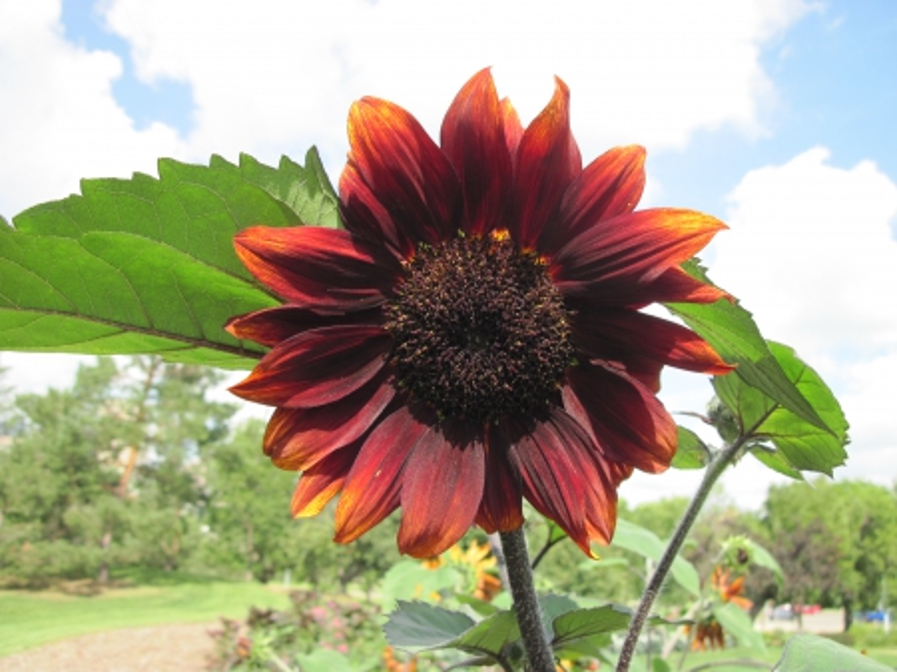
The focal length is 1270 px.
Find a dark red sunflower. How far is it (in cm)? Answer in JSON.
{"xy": [475, 326], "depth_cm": 37.4}
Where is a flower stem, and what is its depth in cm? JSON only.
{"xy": [527, 603], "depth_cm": 36.9}
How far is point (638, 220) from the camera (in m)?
0.350
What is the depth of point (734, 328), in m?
0.352
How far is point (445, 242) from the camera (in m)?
0.380
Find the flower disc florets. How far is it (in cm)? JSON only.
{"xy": [479, 330], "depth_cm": 37.4}
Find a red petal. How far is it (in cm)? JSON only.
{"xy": [630, 250], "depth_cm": 34.9}
